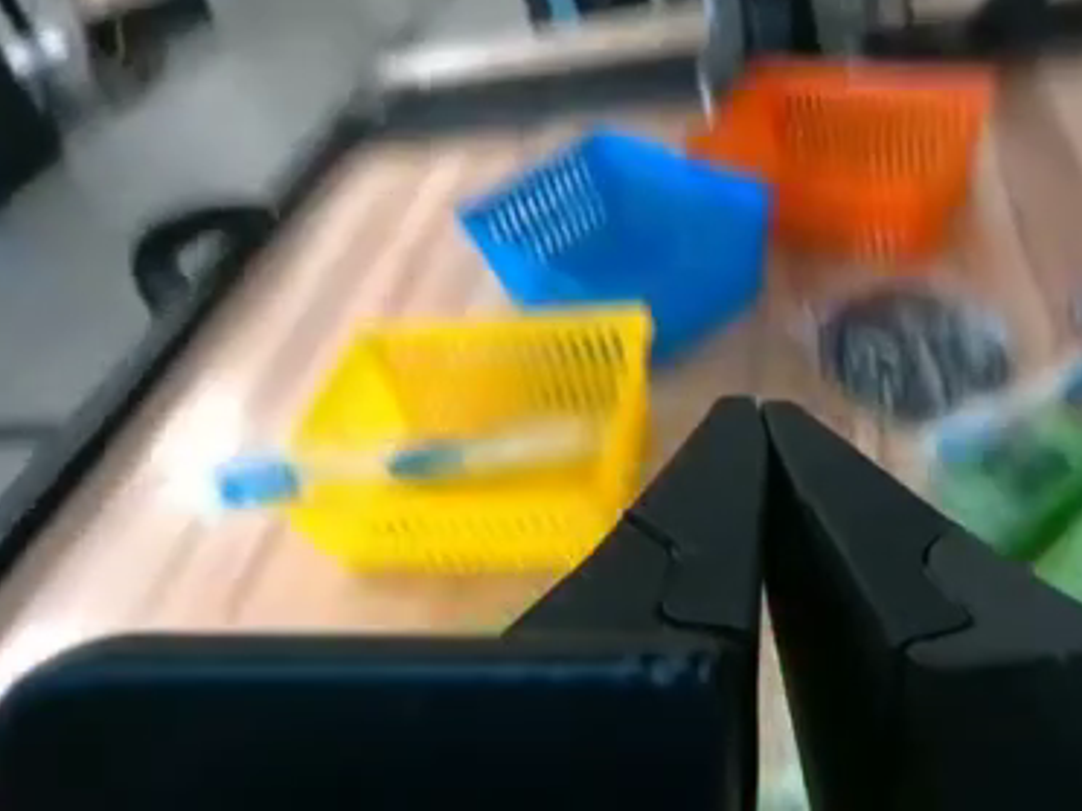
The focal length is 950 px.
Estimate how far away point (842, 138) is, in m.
0.587
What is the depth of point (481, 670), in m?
0.034
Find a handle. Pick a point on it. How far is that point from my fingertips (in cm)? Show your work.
Where the fingertips would meet: pixel (756, 461), depth ≈ 11.0 cm
Handle: pixel (234, 225), depth ≈ 67.1 cm
Forward = object depth - fingertip depth = 67.1 - 11.0 = 56.1 cm
Right of the fingertips ≈ -32.1 cm
Down from the fingertips ≈ -7.0 cm
Straight-line distance = √(forward² + right² + down²) = √(56.1² + (-32.1)² + (-7.0)²) = 65.0 cm
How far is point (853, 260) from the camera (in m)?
0.530
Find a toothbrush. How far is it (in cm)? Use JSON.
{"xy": [266, 478], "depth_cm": 37.0}
